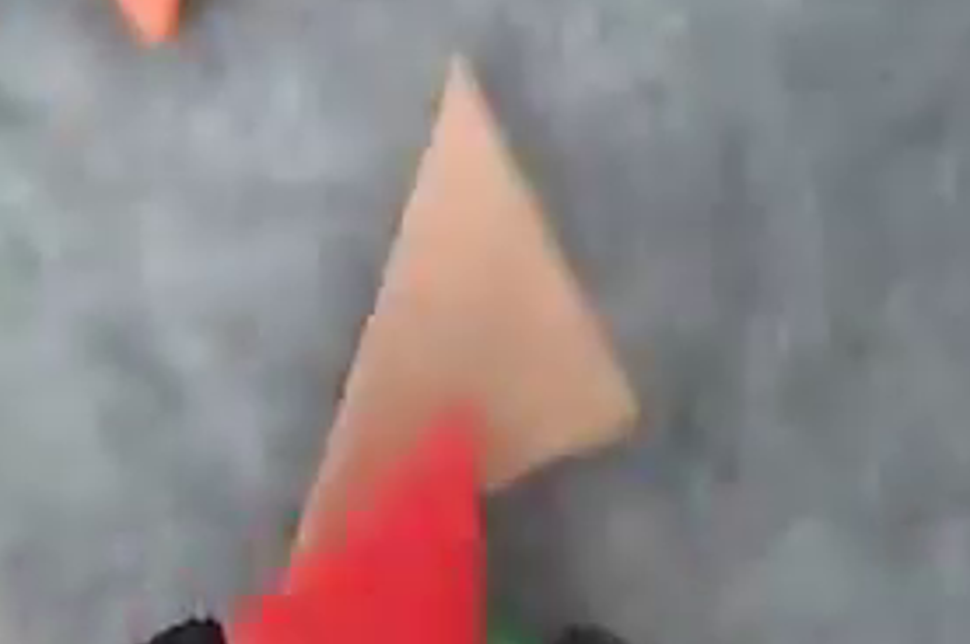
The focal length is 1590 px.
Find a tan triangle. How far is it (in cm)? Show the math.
Pixel: (481, 323)
Opposite edges: (372, 308), (631, 393)
Span in pixels = sqrt((631 - 372)**2 + (393 - 308)**2) = 273 px
Physical span ~ 2.4 cm
Depth = focal length * physical span / span in pixels = 1590 * 2.4 / 273 = 14.0 cm
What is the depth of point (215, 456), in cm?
15.0
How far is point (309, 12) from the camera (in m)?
0.14
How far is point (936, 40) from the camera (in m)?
0.14
